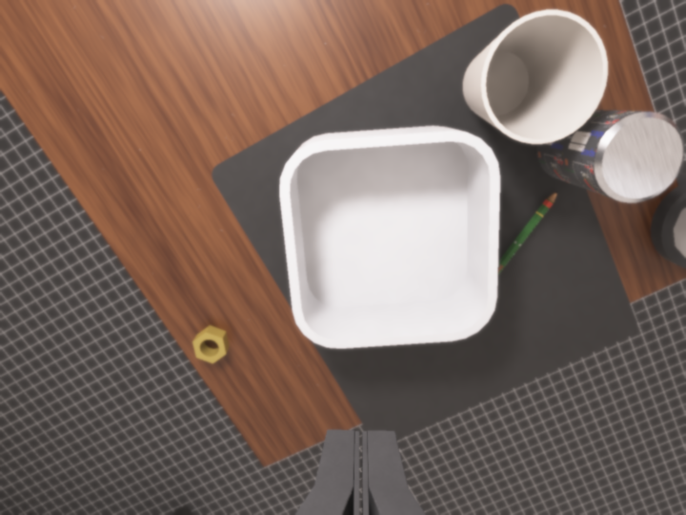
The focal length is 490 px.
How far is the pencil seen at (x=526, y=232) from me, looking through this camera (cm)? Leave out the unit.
49.4

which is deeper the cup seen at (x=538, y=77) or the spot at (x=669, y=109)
spot at (x=669, y=109)

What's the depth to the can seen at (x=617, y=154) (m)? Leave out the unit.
0.359

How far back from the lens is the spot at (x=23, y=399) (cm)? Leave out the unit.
159.8

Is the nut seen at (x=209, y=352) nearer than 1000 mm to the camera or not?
yes

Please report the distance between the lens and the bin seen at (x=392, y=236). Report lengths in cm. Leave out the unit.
50.0

